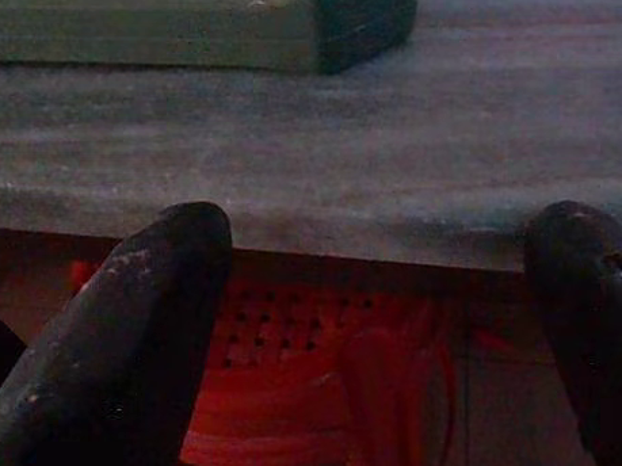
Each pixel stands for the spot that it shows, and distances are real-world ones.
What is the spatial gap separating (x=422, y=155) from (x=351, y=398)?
0.285 metres

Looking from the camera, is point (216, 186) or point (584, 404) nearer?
point (584, 404)

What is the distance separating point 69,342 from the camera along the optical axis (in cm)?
6.3

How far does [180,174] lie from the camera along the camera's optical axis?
0.117 m

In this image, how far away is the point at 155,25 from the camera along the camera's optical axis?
12.9cm

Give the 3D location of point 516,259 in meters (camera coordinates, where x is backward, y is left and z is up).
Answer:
(-0.103, -0.040, -0.005)

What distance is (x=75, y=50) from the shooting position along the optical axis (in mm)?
138

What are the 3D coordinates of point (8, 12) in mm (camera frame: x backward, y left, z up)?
(-135, 74, 54)

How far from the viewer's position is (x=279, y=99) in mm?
127

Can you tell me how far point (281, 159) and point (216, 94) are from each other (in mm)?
28

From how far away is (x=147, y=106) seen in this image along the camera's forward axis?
130 millimetres

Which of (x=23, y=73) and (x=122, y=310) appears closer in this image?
(x=122, y=310)

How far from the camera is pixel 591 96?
118 mm

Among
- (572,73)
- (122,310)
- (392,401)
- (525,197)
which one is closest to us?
(122,310)

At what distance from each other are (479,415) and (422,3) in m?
0.722

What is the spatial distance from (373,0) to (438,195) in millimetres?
52

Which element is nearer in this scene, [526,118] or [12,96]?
[526,118]

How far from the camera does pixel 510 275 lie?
4.20 inches

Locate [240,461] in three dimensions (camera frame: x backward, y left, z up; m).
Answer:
(-0.381, 0.047, -0.154)

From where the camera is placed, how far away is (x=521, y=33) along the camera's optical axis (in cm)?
13.5

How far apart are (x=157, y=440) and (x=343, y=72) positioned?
0.093m

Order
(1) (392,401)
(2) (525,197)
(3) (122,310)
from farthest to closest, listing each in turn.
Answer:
(1) (392,401) → (2) (525,197) → (3) (122,310)
